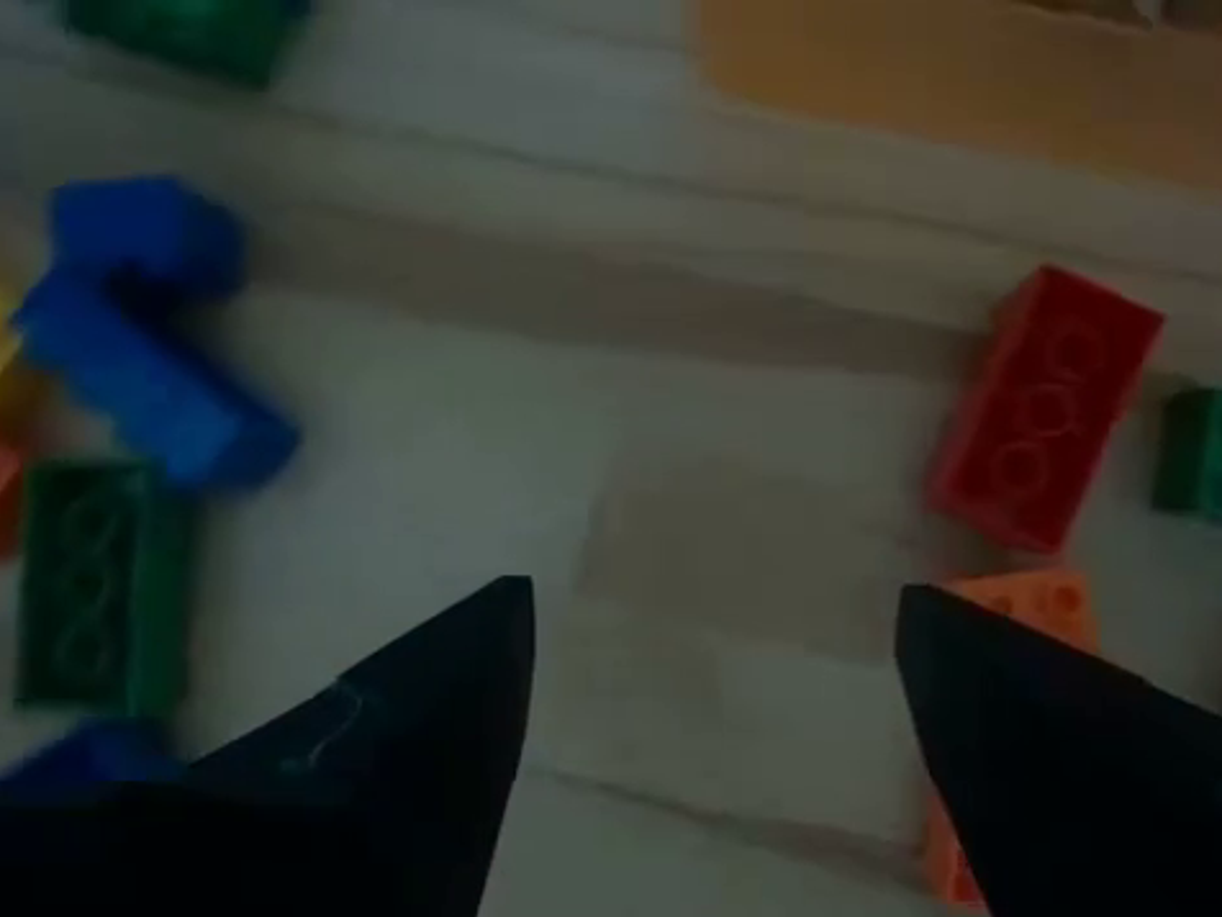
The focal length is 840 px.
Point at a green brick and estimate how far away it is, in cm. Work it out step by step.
Position in the image: (106, 517)
Edge pixels: (99, 711), (111, 462)
Apparent size = sqrt((111 - 99)^2 + (711 - 462)^2) = 249 px
Physical size ≈ 6.2 cm
Depth = focal length * physical size / apparent size = 840 * 6.2 / 249 = 20.9 cm
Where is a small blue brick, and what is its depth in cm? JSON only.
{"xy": [191, 422], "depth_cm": 19.8}
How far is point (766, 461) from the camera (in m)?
0.223
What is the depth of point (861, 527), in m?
0.220
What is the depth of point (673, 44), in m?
0.231
